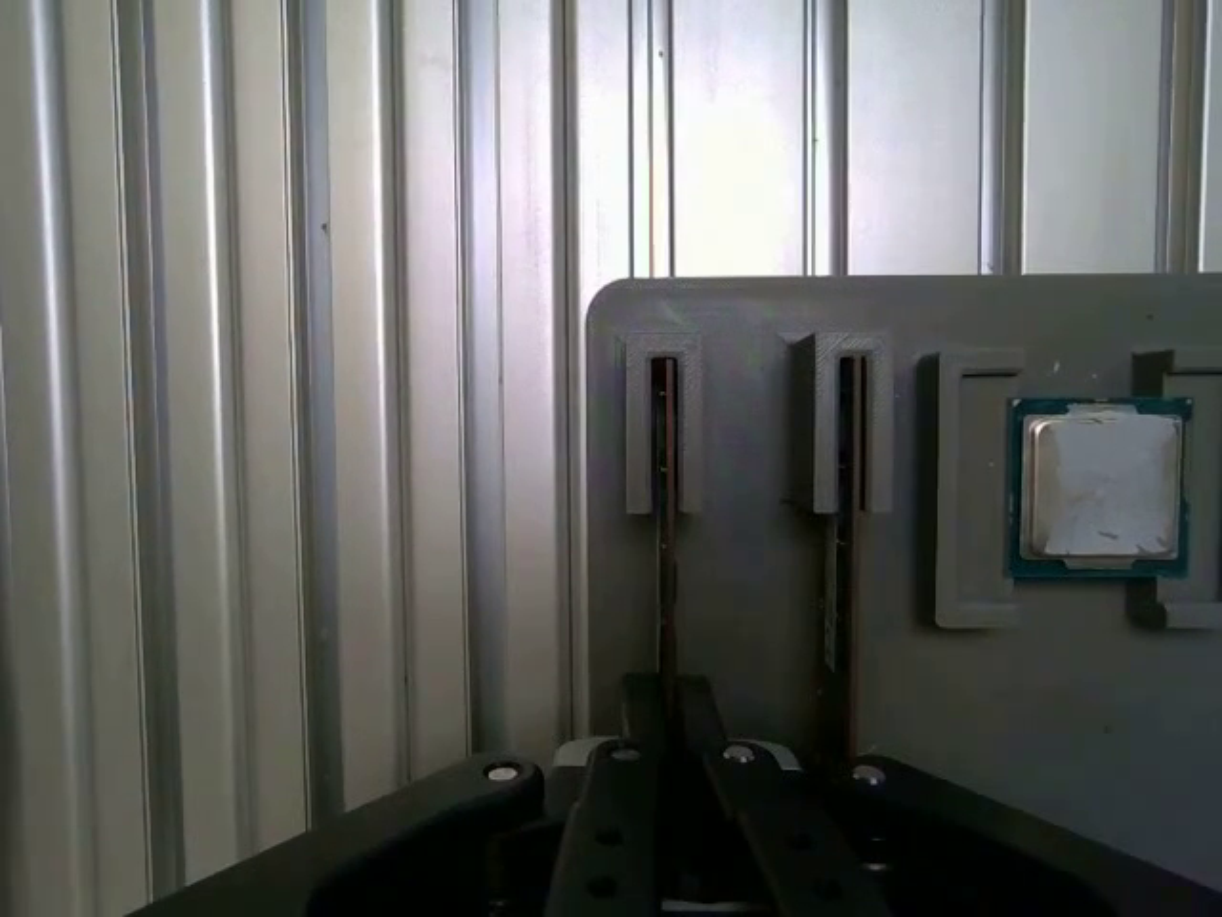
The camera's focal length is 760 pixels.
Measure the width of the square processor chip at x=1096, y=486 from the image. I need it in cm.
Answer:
3.4 centimeters
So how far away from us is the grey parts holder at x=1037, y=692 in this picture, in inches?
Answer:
6.5 inches
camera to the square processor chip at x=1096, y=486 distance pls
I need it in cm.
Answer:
15.1 centimeters
